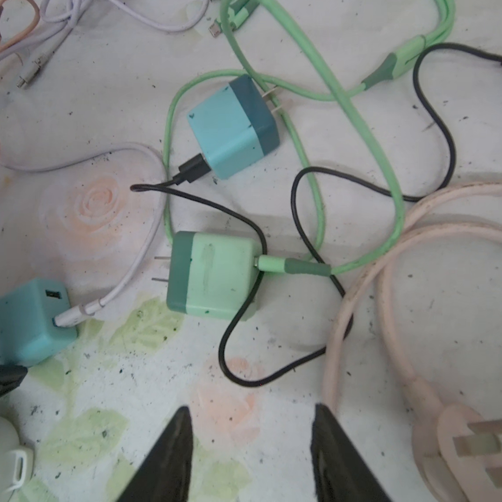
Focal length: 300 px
**Question:** If this photo were printed on clear film and viewed from the front, would the green charger at pixel (214, 278) be on the left or right of the pink three-pin plug?
**Answer:** Left

**Question:** When the pink three-pin plug is pulled away from the light blue charger at pixel (233, 127), which side of the pink three-pin plug goes first, right or left?
**Answer:** Right

**Question:** Moving straight from the camera at a steady speed, which of the light blue charger at pixel (233, 127) or the pink three-pin plug would be reached sooner?
**Answer:** The pink three-pin plug

